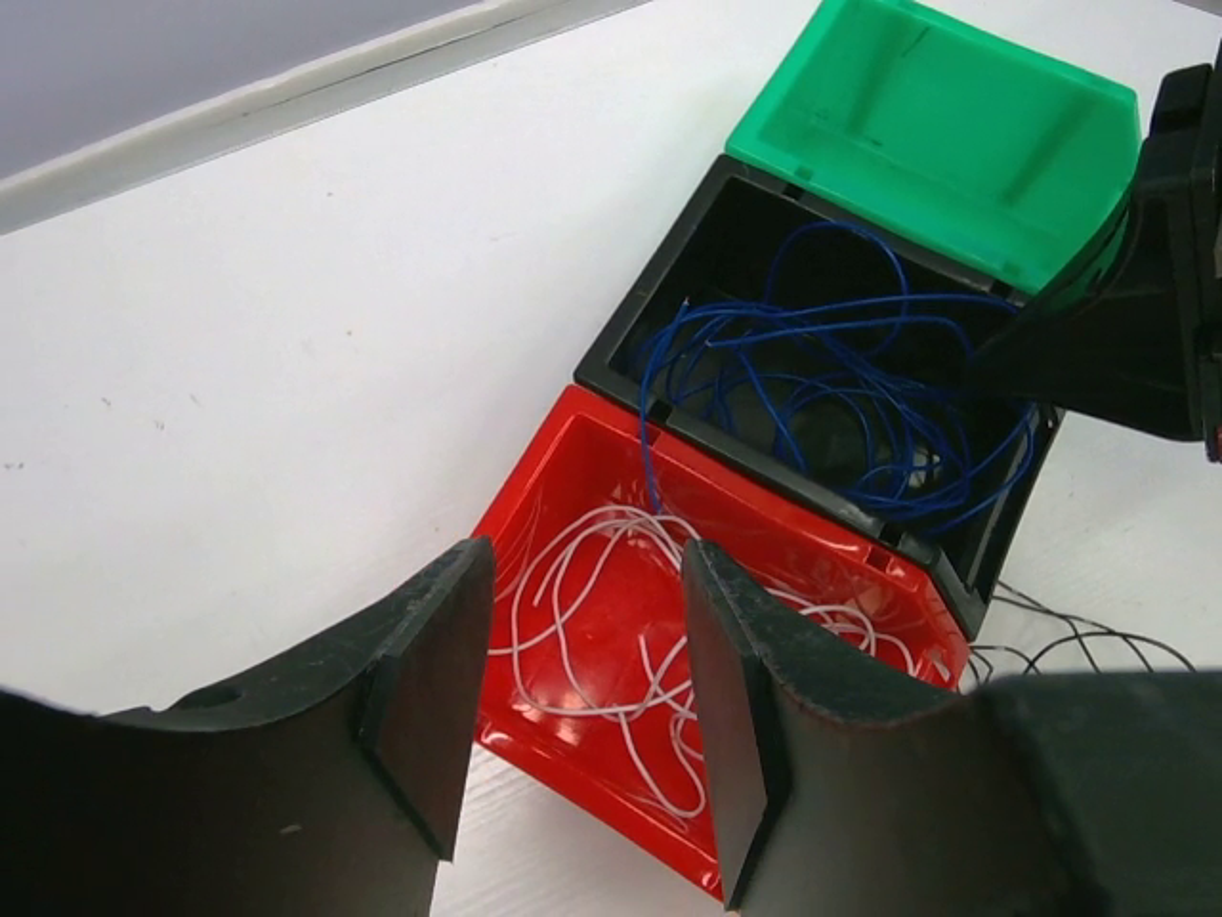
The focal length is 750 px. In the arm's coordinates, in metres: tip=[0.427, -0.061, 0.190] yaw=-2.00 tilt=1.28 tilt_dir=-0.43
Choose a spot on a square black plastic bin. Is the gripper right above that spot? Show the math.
Square black plastic bin: pixel (745, 211)
Spot straight below the gripper: (607, 668)
Error right in the image: about 0.059 m
Error up in the image: about 0.174 m
Image right, in the arm's axes = (cos(yaw), sin(yaw)) = (cos(-2.00), sin(-2.00)) = (-0.416, -0.909)
Image up, in the arm's axes = (-sin(yaw), cos(yaw)) = (0.909, -0.416)
Move = error right * image right + error up * image up = 0.059 * (-0.416, -0.909) + 0.174 * (0.909, -0.416) = (0.134, -0.126) m
New position = tip + move = (0.427, -0.061) + (0.134, -0.126) = (0.561, -0.187) m
Distance to move = sqrt(0.134^2 + (-0.126)^2) = 0.184 m
Lined up (within 0.02 m)? 0.184 >= 0.02, so no
